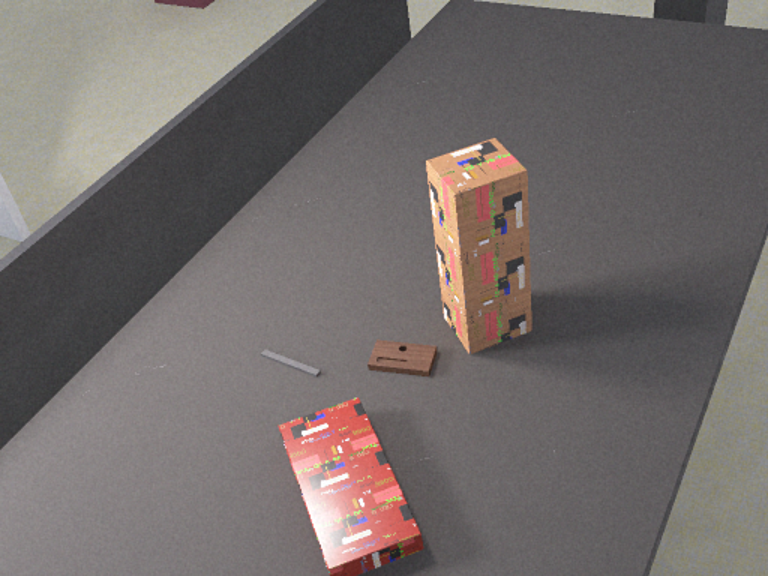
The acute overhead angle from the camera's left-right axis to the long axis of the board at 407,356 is 16 deg.
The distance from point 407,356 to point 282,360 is 0.160 m.
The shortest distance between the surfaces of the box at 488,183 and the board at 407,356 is 0.033 m.
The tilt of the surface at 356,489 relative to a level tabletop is 0 deg.
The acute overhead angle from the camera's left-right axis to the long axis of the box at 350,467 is 70 deg.
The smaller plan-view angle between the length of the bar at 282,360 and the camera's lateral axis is 32 deg.
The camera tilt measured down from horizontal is 41 deg.
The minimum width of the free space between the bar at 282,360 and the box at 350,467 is 0.079 m.
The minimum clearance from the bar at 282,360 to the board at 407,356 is 0.060 m.
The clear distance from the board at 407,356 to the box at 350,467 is 0.068 m.
